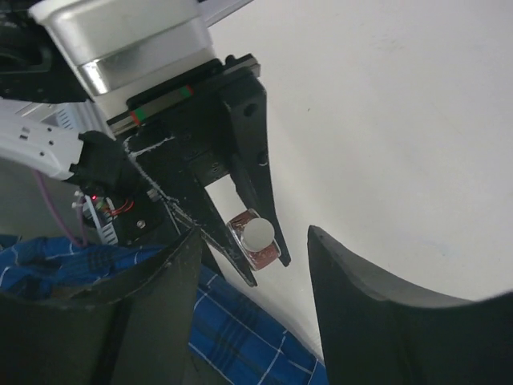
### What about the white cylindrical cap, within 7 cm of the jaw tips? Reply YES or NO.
YES

